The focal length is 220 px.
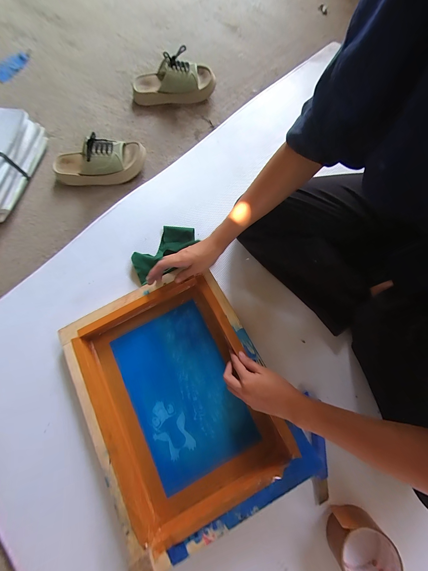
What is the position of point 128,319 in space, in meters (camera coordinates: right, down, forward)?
(-0.179, 0.071, 0.470)

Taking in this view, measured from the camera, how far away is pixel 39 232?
58.1cm

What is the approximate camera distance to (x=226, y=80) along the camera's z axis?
692mm

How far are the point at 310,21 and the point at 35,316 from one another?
4.180 feet

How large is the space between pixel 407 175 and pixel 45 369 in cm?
73.0

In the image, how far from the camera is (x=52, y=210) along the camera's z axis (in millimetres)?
602

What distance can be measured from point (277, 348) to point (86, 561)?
1.620 feet

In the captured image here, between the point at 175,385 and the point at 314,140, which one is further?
the point at 175,385

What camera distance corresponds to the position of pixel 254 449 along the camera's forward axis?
15.60 inches

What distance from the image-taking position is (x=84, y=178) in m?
0.587

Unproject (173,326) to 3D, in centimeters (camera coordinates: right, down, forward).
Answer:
(-8.3, 8.4, 46.1)

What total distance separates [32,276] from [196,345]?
0.394m

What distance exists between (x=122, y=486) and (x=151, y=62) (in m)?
1.103

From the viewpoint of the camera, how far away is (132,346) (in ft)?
1.480

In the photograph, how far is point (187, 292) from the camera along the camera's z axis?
19.12 inches

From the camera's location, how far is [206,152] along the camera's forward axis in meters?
0.580

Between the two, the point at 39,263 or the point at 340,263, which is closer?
the point at 340,263

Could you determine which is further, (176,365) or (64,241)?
(64,241)

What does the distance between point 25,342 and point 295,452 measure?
0.561 m

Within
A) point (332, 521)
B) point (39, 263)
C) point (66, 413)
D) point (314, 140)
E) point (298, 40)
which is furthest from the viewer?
point (298, 40)

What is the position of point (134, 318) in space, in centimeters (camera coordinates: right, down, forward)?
(-16.7, 7.0, 47.4)

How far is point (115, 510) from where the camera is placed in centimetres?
35.2

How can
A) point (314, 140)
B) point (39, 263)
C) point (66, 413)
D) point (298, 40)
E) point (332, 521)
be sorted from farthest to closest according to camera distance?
point (298, 40) > point (39, 263) > point (66, 413) > point (332, 521) > point (314, 140)
